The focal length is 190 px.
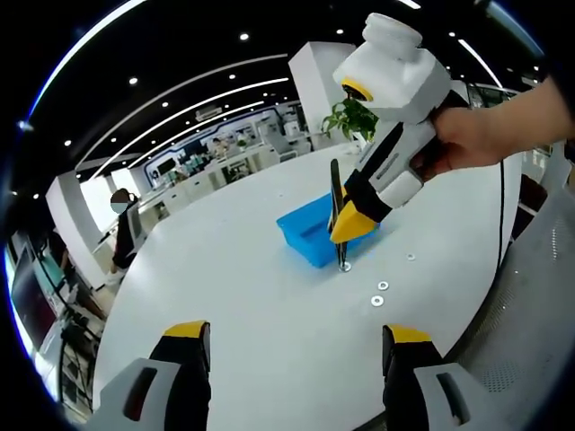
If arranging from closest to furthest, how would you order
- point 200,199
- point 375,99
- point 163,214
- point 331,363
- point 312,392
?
point 375,99, point 312,392, point 331,363, point 200,199, point 163,214

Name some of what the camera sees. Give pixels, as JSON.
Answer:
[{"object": "small silver ring washers", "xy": [377, 301]}]

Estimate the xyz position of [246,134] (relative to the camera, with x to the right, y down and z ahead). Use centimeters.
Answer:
(-142.8, -275.0, 466.2)

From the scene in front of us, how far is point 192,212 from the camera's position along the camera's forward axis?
0.817 metres

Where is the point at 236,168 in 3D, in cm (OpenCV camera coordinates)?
(-156.7, -165.1, 451.0)

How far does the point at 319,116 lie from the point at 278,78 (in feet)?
6.866

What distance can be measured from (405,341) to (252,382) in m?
0.185

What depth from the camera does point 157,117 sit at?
2.850 metres

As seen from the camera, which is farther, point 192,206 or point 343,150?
point 343,150

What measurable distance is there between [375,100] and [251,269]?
0.327 metres

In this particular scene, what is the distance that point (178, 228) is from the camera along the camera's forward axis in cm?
68.9

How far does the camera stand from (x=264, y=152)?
2.601 meters

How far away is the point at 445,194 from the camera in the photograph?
36.5cm

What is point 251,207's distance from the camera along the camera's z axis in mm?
613

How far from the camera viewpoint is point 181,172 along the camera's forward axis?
13.883 feet

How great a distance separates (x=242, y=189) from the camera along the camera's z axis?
0.856 m

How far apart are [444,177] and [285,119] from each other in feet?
17.425

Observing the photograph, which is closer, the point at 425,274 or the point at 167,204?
the point at 425,274
